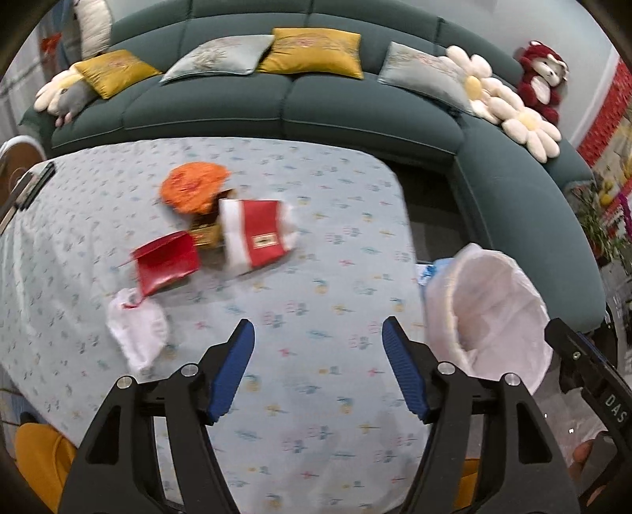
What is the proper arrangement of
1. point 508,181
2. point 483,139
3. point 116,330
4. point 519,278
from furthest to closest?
point 483,139
point 508,181
point 519,278
point 116,330

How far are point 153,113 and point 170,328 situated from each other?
0.91 m

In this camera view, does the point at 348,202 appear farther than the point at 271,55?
No

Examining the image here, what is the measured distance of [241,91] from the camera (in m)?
0.70

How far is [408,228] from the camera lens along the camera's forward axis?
0.36m

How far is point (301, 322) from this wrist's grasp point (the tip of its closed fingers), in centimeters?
13.7

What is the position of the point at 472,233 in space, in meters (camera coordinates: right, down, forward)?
(0.544, -0.081, 0.721)

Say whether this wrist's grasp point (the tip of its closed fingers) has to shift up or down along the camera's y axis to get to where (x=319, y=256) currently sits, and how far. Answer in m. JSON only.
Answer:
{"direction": "up", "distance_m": 0.035}

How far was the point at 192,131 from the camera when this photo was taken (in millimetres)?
747

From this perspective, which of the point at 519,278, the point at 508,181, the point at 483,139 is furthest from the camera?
the point at 483,139

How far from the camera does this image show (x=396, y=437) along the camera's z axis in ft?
0.66

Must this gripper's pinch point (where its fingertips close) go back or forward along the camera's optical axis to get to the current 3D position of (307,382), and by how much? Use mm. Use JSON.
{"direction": "forward", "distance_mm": 97}

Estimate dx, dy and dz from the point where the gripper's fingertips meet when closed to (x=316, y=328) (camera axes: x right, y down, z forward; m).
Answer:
(0.000, 0.044, 0.129)

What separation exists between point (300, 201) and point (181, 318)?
0.764 feet

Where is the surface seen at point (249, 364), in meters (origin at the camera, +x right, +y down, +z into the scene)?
(-0.070, 0.112, 0.229)

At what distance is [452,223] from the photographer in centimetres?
102.4

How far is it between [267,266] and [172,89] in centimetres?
94.9

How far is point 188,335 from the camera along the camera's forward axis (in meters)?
0.23

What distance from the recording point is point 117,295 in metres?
0.22

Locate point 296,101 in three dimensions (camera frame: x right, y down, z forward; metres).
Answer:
(-0.070, -0.539, 0.718)

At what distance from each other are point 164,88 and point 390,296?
1.13m

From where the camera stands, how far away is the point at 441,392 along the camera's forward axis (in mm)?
65

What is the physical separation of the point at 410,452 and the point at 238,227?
1.050 feet

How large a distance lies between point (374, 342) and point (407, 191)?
1000 mm

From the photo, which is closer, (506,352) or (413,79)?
(506,352)

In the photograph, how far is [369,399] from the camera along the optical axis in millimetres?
223

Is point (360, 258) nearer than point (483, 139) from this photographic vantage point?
Yes
